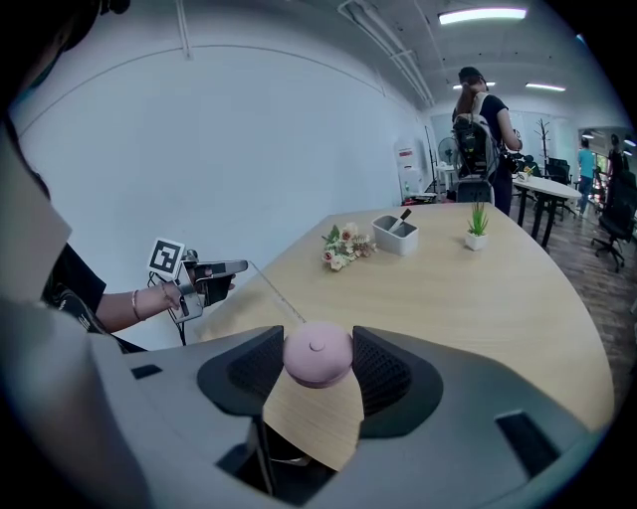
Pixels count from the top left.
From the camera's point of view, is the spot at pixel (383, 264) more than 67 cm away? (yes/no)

no

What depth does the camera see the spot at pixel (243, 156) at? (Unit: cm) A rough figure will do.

66 cm

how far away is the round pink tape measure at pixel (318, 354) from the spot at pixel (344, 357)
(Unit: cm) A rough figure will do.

2 cm

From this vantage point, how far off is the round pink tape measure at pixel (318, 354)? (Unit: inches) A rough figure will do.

3 in

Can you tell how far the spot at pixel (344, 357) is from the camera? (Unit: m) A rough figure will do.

0.09 m

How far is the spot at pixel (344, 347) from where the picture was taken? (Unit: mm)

92 mm

